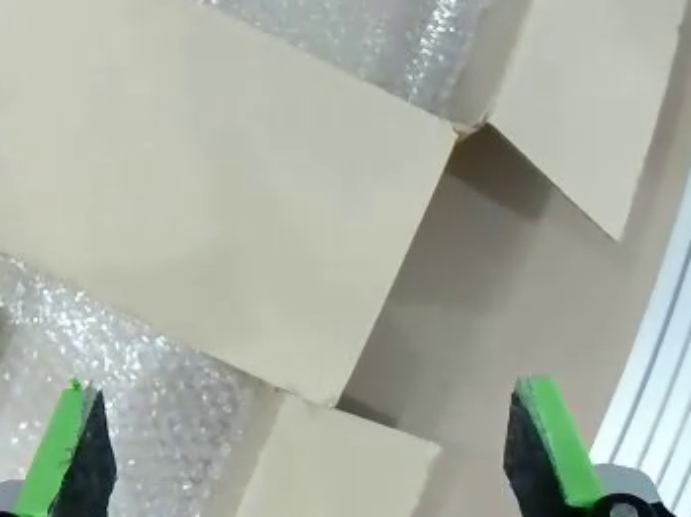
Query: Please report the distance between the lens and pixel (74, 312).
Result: 36.2cm.
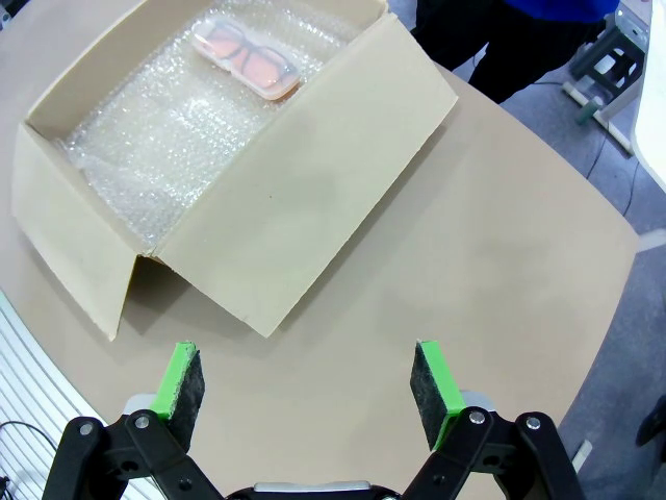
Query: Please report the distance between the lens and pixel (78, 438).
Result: 7.5cm.
